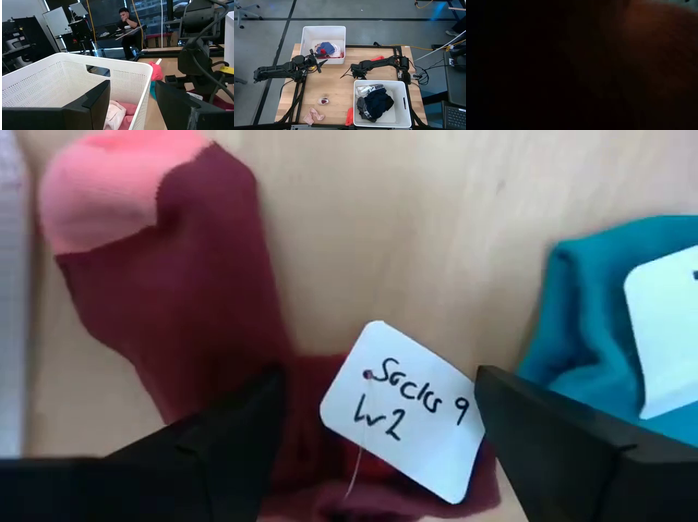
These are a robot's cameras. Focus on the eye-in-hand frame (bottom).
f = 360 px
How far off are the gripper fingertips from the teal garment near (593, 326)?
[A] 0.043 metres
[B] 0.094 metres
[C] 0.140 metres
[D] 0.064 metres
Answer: D
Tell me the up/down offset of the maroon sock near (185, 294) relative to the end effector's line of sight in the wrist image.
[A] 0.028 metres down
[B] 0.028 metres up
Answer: B
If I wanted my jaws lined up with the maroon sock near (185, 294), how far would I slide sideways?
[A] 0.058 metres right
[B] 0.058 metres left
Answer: B
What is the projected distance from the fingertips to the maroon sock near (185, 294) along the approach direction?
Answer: 0.005 metres
